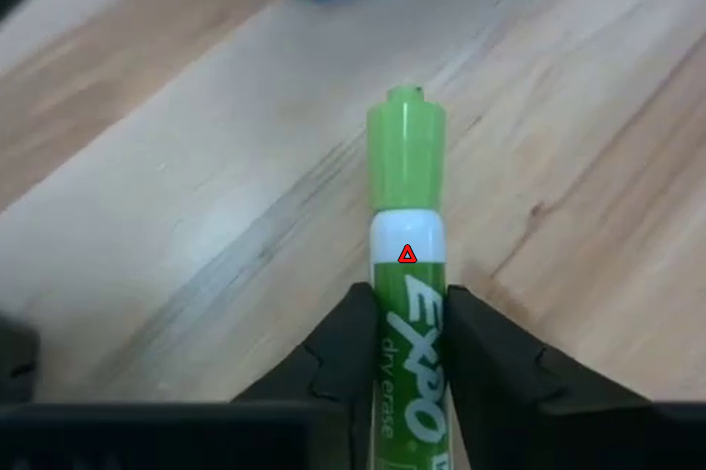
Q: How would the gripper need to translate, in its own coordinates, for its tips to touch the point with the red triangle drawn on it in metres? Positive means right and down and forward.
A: (-0.002, -0.017, -0.005)
